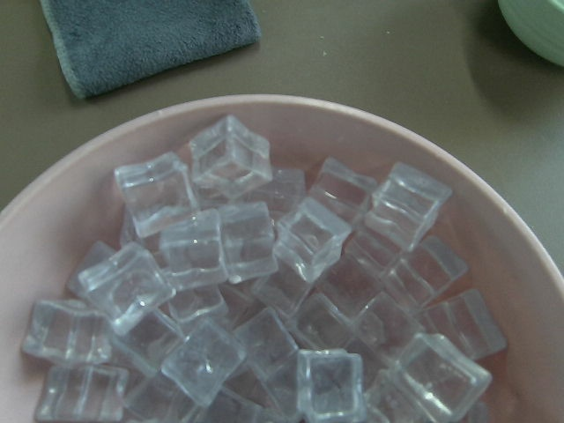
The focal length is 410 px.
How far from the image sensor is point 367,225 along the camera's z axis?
157 mm

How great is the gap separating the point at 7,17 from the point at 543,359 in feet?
1.168

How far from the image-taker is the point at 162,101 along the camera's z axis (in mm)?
255

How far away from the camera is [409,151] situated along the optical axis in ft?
0.507

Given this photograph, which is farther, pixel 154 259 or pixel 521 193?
pixel 521 193

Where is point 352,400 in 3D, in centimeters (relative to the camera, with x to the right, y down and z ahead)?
(2.6, 7.1, 15.1)

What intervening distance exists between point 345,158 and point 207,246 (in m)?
0.065

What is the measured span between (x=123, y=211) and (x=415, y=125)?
182 millimetres

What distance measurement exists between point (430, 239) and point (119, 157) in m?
0.122

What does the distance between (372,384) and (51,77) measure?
0.258 m

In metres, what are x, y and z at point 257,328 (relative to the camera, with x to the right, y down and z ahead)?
(-0.010, 0.048, 0.166)

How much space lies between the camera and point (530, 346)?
146mm

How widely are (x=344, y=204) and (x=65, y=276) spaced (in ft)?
0.359

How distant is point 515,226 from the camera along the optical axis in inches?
5.62

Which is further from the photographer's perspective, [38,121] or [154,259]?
[38,121]

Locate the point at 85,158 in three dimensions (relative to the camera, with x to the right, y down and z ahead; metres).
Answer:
(-0.066, -0.017, 0.136)

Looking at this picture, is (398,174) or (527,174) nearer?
(398,174)

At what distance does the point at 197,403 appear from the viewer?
0.157m

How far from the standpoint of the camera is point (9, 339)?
0.136 meters

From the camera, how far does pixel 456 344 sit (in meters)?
0.155

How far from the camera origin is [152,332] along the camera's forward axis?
6.37 inches
